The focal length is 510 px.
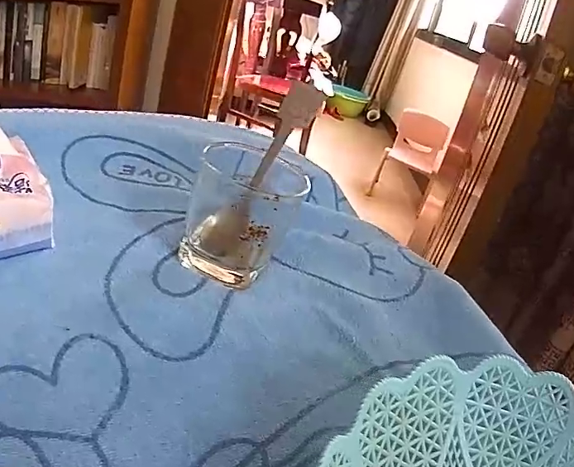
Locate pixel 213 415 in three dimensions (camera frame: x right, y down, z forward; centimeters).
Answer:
(-3.5, 8.8, 23.6)

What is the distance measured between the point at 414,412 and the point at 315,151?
10.005 ft

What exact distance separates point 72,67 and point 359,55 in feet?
12.320

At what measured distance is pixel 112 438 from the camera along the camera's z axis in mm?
205

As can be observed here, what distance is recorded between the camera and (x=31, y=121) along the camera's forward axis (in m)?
0.402

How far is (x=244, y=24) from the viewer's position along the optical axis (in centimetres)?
259.5

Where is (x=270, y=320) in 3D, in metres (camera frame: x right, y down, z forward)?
(-0.010, 0.053, 0.307)

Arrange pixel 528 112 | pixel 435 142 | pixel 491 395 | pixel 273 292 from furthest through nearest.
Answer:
1. pixel 435 142
2. pixel 528 112
3. pixel 273 292
4. pixel 491 395

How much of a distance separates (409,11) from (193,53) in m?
3.509

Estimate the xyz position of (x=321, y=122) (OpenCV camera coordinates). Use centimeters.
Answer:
(27.3, -85.9, 385.4)

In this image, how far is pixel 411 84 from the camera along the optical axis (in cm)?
415.1

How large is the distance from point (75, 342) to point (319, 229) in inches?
8.93

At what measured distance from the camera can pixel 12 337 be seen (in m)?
0.232

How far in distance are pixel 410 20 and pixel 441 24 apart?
31.8 centimetres

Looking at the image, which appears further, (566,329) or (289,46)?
(289,46)

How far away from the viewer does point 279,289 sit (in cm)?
33.6

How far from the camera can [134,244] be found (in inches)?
13.21

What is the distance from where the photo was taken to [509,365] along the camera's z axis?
240 mm

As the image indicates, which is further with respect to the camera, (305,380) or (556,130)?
(556,130)

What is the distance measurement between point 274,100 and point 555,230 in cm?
198.6

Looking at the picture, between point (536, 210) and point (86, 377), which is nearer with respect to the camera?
point (86, 377)

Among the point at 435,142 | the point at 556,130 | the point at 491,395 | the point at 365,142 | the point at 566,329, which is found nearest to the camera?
the point at 491,395

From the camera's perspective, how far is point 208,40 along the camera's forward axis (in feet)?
4.172
